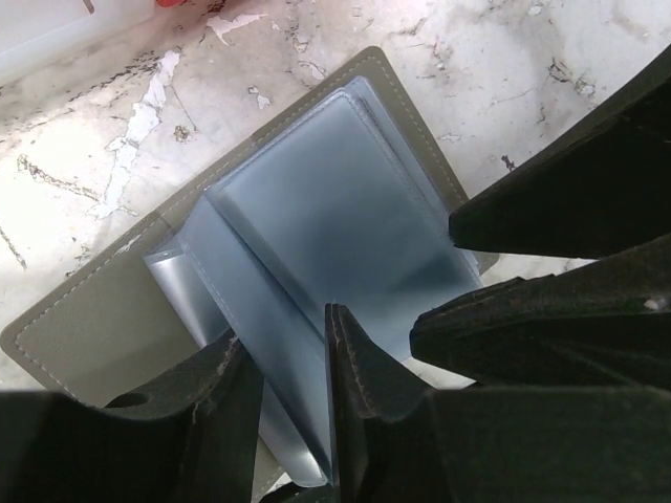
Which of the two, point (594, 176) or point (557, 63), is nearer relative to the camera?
point (594, 176)

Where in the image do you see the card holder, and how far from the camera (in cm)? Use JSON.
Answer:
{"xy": [81, 335], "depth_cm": 15.2}

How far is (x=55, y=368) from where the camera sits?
150 millimetres

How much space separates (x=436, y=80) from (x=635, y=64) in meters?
0.110

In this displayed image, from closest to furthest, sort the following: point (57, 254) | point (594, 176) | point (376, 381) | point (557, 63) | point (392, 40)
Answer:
1. point (376, 381)
2. point (594, 176)
3. point (57, 254)
4. point (392, 40)
5. point (557, 63)

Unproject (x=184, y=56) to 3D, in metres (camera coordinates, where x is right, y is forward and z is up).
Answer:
(-0.051, 0.150, 0.065)

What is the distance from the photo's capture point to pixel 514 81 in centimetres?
19.8

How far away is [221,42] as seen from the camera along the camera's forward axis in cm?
15.4

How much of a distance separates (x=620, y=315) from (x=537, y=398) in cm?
6.4

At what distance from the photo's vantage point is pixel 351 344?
105mm

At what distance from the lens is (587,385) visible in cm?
10.5

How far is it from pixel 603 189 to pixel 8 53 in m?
0.157

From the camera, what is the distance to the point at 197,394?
0.243 ft

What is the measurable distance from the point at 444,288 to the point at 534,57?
0.367 ft

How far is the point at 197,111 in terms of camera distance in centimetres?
15.4

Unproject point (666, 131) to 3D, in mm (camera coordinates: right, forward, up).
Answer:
(78, 109, 28)

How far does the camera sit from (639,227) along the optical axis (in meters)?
0.130

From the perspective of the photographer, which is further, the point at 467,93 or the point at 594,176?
the point at 467,93
